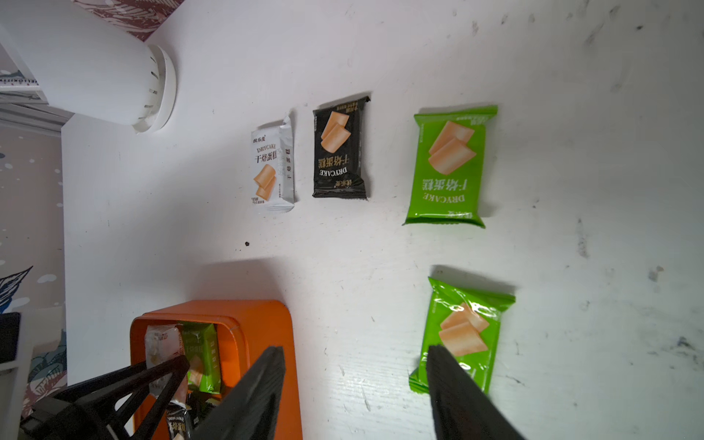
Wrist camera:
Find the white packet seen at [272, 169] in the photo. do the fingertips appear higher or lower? Lower
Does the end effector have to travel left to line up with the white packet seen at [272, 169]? Yes
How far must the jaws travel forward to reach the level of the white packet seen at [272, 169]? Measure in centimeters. 17.2
